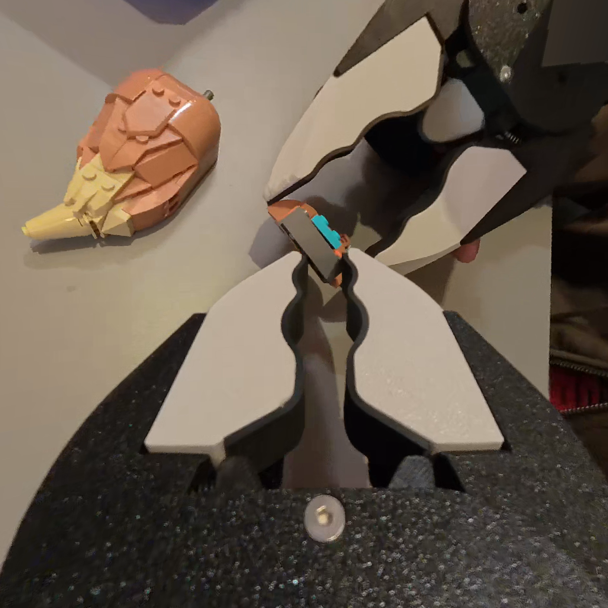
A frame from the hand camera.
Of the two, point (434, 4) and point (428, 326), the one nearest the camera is point (428, 326).
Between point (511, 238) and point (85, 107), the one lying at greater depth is point (511, 238).
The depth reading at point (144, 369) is 83 mm.
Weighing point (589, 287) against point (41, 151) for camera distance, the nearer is point (41, 151).
